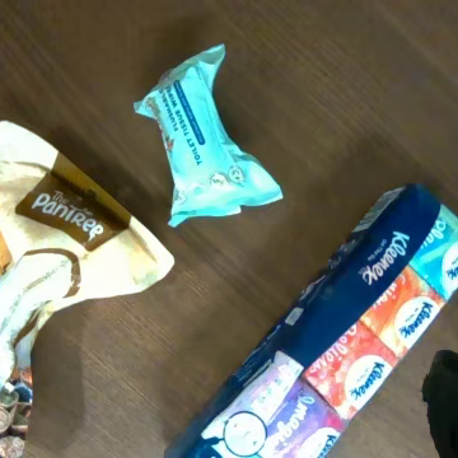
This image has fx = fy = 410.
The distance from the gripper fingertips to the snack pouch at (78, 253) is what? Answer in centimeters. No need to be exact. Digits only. 20
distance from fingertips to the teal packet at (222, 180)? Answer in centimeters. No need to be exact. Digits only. 20
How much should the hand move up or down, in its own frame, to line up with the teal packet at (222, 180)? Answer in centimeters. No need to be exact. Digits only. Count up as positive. -2
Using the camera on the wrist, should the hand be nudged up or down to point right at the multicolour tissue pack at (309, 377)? down
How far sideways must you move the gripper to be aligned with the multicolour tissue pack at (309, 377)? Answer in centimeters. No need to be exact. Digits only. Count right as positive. +5
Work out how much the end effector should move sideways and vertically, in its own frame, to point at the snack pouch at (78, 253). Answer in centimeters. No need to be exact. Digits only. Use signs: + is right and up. [-10, -6]
